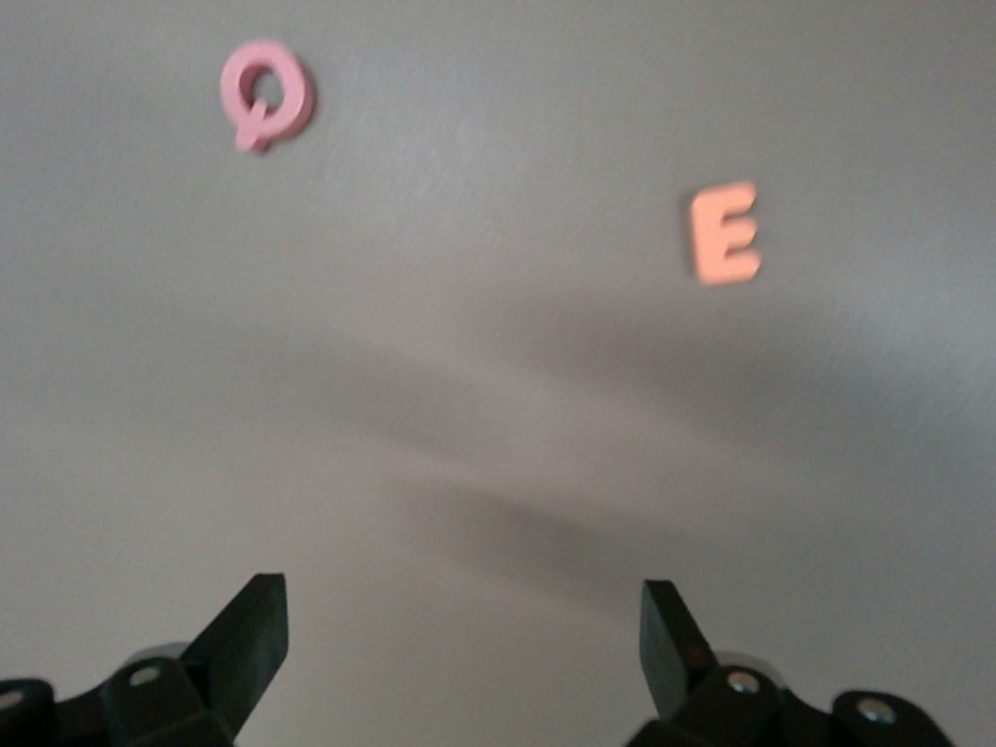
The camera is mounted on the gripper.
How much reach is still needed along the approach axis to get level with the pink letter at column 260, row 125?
Approx. 7.2 cm.
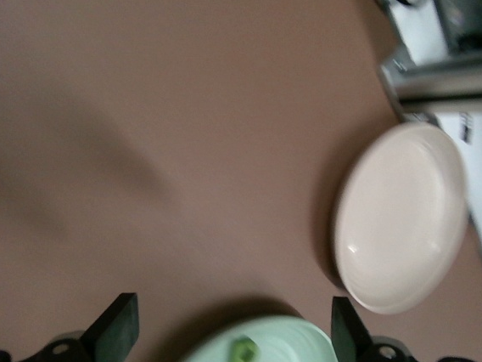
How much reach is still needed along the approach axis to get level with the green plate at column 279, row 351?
Approx. 15.5 cm.
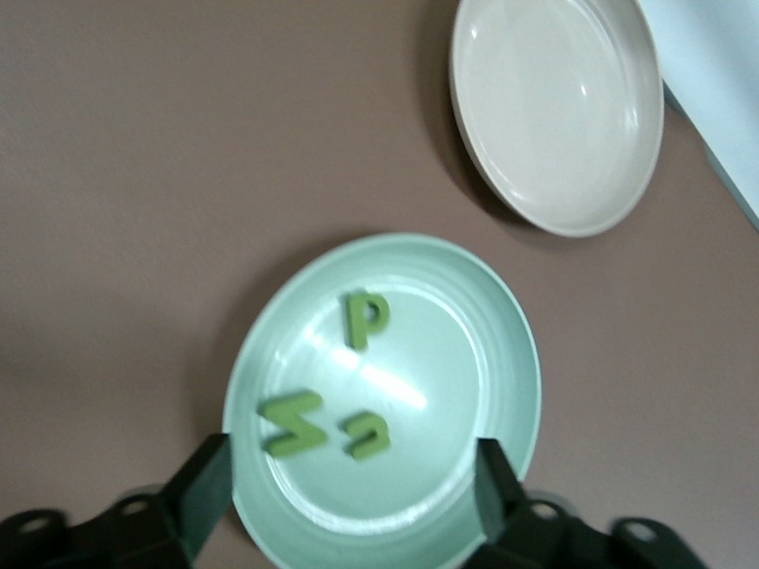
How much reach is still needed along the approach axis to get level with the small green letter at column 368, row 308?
Approx. 11.5 cm.
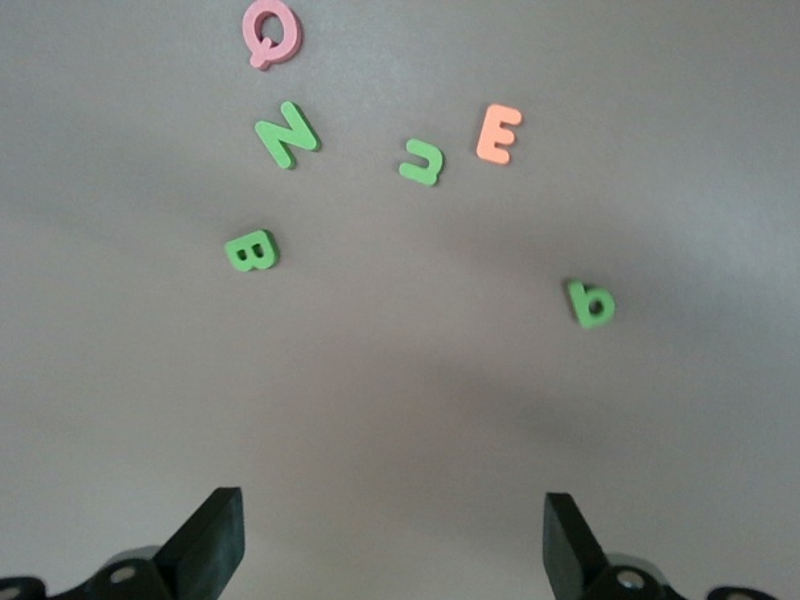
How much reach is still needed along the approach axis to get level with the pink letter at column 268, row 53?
Approx. 16.2 cm.
